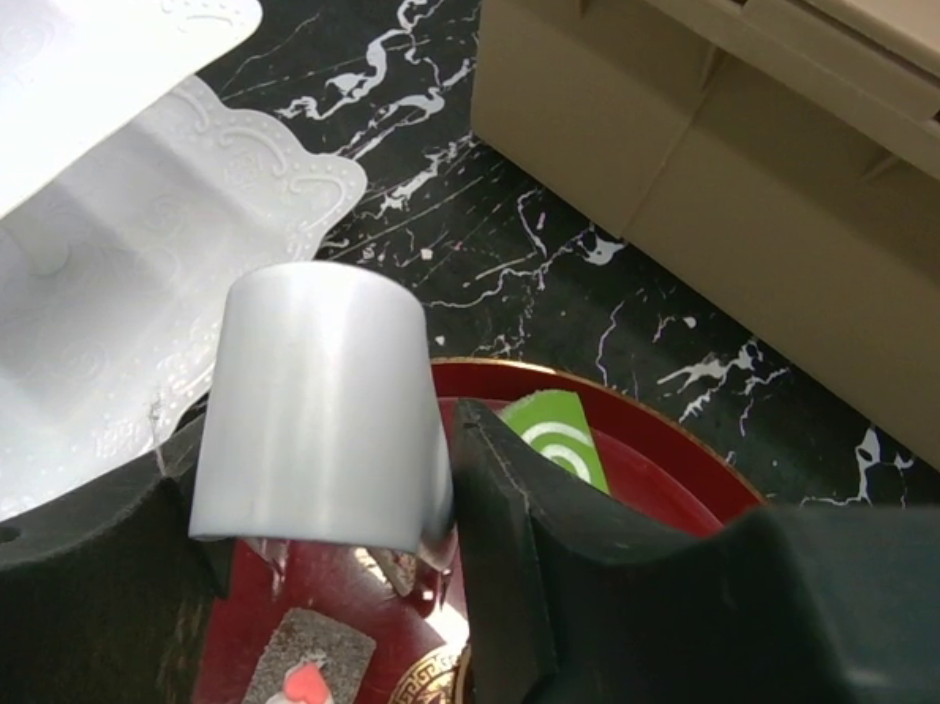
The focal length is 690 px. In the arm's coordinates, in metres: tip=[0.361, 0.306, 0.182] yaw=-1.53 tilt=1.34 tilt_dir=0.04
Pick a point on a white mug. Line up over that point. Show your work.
White mug: pixel (324, 468)
Where the gripper would land: (347, 413)
Error right in the picture ~ 0.000 m
Error up in the picture ~ -0.025 m
Picture right, in the arm's axes = (cos(yaw), sin(yaw)) = (cos(-1.53), sin(-1.53)) = (0.041, -0.999)
Picture up, in the arm's axes = (-sin(yaw), cos(yaw)) = (0.999, 0.041)
Move = error right * picture right + error up * picture up = 0.000 * (0.041, -0.999) + (-0.025) * (0.999, 0.041) = (-0.025, -0.001) m
New position = tip + move = (0.361, 0.306) + (-0.025, -0.001) = (0.336, 0.305) m
Length of the move = sqrt((-0.025)**2 + (-0.001)**2) = 0.025 m
Lined up before moving (within 0.02 m)? 0.025 >= 0.02, so no
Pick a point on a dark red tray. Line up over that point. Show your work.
Dark red tray: pixel (673, 482)
Where the gripper would land: (347, 413)
Error right in the picture ~ 0.137 m
Error up in the picture ~ 0.023 m (measured in the arm's xy plane; from this camera angle, the point appears below the landing spot)
Picture right, in the arm's axes = (cos(yaw), sin(yaw)) = (cos(-1.53), sin(-1.53)) = (0.041, -0.999)
Picture up, in the arm's axes = (-sin(yaw), cos(yaw)) = (0.999, 0.041)
Move = error right * picture right + error up * picture up = 0.137 * (0.041, -0.999) + 0.023 * (0.999, 0.041) = (0.029, -0.136) m
New position = tip + move = (0.361, 0.306) + (0.029, -0.136) = (0.390, 0.170) m
Length of the move = sqrt(0.029**2 + (-0.136)**2) = 0.139 m
Lined up before moving (within 0.02 m)? 0.139 >= 0.02, so no
